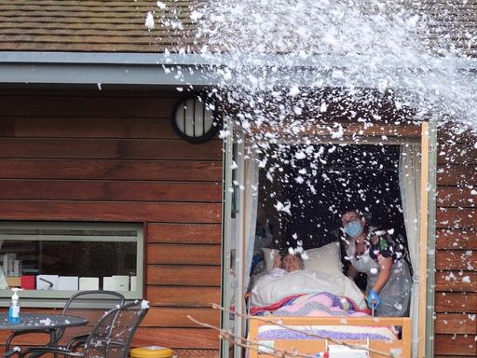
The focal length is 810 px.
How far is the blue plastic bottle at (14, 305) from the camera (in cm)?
545.7
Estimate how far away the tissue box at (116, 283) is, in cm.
633.2
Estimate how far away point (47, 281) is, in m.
6.35
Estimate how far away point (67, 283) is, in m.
6.35
